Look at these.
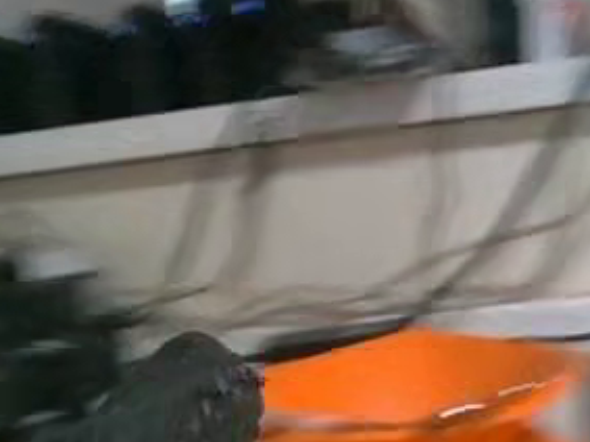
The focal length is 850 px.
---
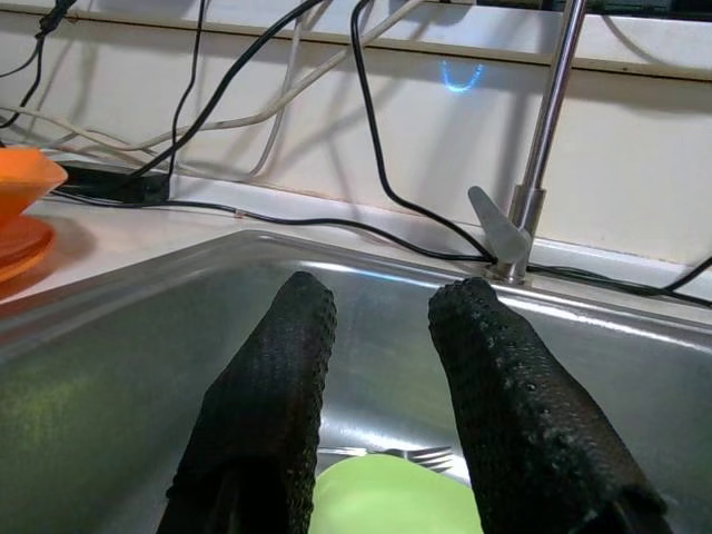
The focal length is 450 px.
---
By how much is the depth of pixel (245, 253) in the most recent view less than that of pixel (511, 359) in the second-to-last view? 83mm
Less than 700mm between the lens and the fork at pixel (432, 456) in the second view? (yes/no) Yes
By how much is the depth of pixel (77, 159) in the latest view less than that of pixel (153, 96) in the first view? 293mm
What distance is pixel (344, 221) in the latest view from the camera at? 491mm
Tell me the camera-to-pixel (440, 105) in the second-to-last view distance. 708mm
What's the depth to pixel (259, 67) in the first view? 819mm
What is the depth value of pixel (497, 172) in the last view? 450mm
